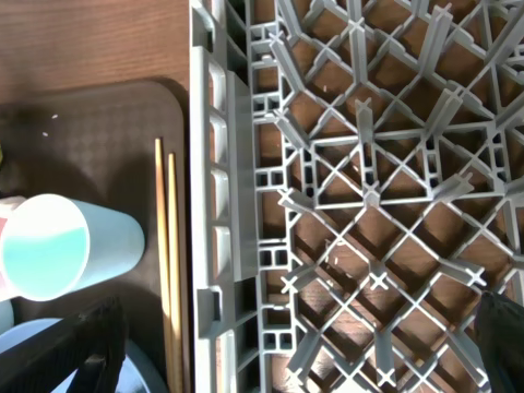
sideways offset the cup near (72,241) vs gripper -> Left 19.6 cm.
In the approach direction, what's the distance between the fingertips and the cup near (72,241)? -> 18.1 cm.
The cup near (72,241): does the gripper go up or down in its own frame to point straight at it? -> Down.
